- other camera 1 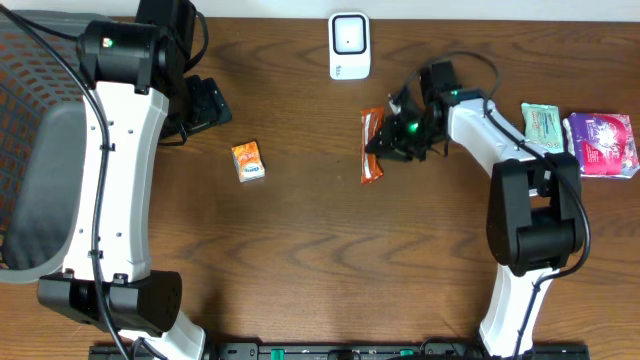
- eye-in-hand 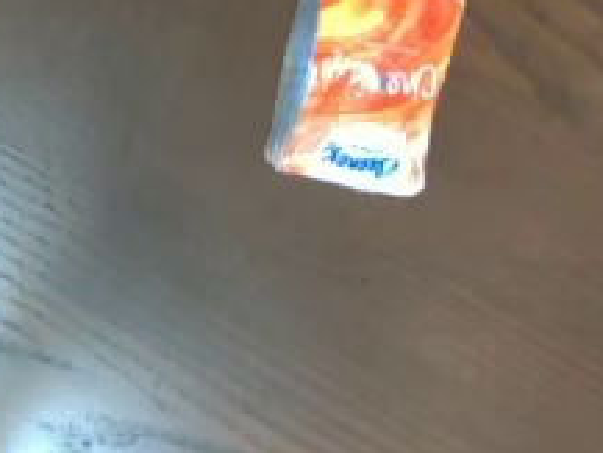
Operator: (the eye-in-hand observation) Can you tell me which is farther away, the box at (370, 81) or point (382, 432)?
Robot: point (382, 432)
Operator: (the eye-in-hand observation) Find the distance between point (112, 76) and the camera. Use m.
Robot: 0.343
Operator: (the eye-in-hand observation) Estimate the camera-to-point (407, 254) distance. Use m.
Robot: 0.379
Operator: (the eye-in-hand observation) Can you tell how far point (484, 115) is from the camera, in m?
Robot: 0.369
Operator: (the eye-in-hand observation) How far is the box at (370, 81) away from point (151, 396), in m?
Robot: 0.158
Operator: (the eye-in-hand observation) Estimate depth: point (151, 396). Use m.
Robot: 0.378
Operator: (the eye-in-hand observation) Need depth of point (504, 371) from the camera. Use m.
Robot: 0.398
